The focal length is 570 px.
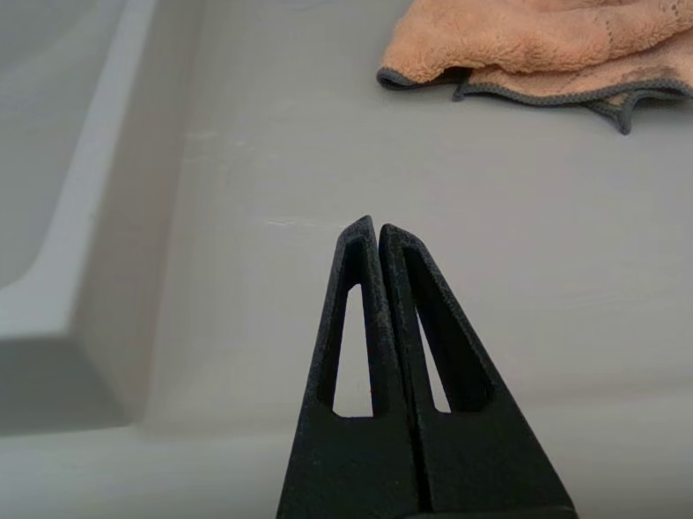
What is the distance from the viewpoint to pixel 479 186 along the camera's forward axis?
10.14 inches

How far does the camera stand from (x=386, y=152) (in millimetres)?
270

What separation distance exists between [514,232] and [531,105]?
8.6 cm

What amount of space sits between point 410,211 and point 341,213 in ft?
0.10

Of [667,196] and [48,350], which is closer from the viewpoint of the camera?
[48,350]

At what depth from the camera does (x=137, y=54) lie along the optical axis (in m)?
0.25

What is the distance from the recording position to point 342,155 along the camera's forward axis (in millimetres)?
269

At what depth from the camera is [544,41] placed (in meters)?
0.28

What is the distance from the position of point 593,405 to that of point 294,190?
0.15m

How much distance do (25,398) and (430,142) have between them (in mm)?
199

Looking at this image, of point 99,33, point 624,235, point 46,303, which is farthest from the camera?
point 99,33

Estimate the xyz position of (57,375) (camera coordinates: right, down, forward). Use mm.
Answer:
(-90, 36, 175)

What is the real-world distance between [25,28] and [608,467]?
0.42 meters

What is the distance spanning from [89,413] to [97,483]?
0.075 ft

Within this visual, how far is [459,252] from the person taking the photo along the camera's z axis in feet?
0.77

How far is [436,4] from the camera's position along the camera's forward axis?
1.006 ft

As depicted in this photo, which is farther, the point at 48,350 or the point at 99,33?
the point at 99,33

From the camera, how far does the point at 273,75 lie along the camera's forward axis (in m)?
0.31

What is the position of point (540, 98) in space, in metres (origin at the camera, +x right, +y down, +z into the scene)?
(0.097, -0.080, 0.284)

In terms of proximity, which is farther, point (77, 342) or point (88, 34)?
point (88, 34)

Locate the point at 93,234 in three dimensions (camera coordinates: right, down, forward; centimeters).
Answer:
(-8.3, -0.8, 18.5)

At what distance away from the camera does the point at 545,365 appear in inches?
8.06

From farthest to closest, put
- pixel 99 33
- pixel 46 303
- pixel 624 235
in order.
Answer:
pixel 99 33
pixel 624 235
pixel 46 303
